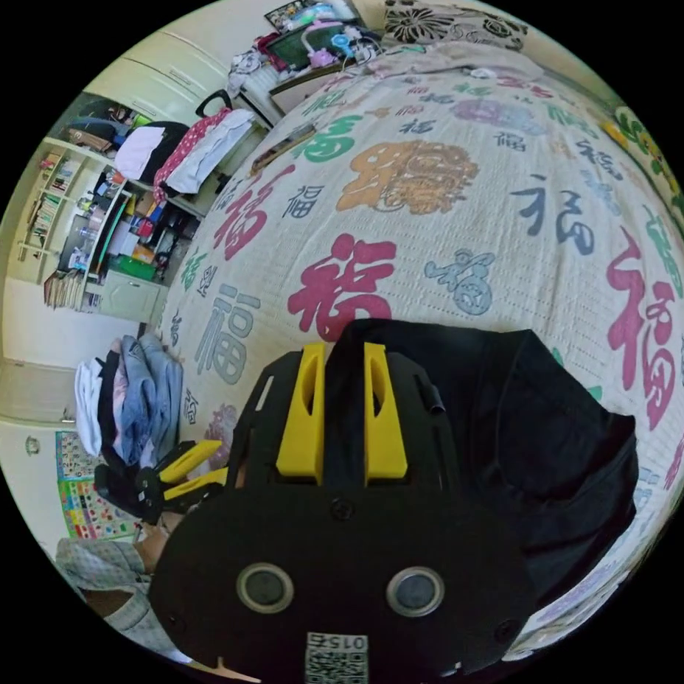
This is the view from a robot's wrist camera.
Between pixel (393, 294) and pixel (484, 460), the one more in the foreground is pixel (484, 460).
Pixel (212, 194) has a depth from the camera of 1598 mm.
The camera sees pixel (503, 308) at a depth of 162 mm.
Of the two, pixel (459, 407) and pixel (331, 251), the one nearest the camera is pixel (459, 407).
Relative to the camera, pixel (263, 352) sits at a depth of 281 mm.
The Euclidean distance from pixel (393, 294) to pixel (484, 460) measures 185 mm.
